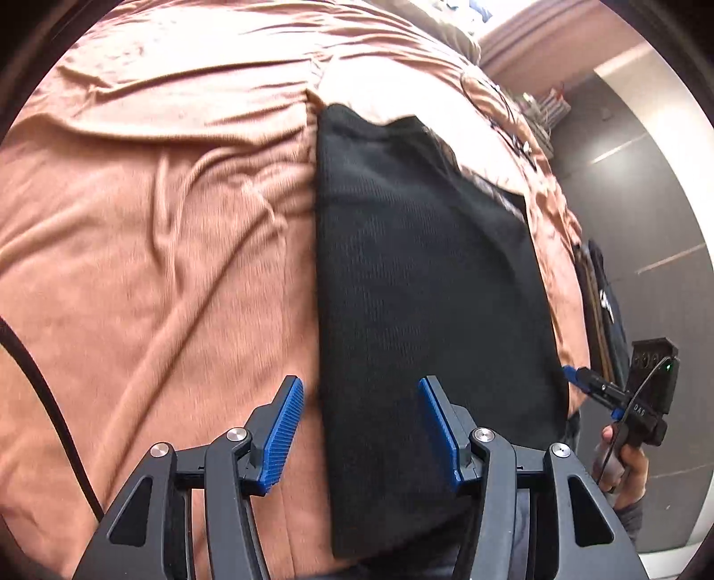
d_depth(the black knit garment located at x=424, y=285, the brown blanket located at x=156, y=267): 6.0 cm
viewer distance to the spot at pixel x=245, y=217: 15.1 cm
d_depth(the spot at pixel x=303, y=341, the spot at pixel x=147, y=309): 4.1 cm
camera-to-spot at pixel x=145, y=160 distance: 12.1 cm
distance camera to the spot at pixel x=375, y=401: 14.5 cm
